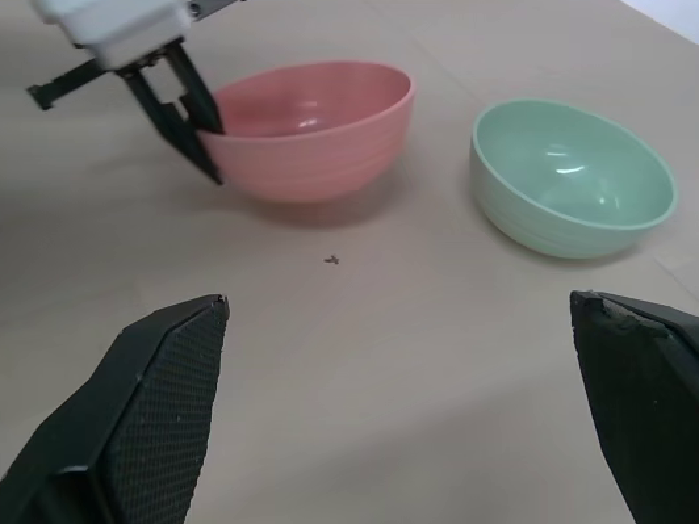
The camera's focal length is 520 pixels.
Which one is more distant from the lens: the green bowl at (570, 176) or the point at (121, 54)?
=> green bowl at (570, 176)
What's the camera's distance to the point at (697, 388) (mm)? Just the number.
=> 64
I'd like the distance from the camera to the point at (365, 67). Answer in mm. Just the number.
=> 343
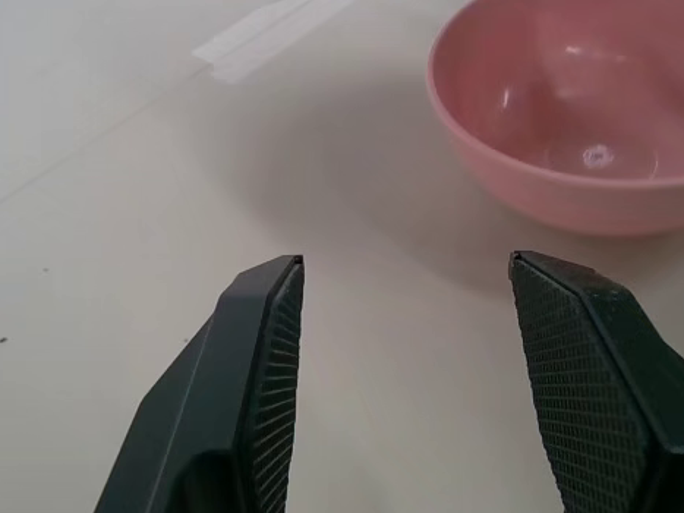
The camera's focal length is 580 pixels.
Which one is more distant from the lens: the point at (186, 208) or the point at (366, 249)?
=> point at (186, 208)
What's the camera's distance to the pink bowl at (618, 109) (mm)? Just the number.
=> 243
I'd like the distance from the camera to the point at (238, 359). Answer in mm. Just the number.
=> 68
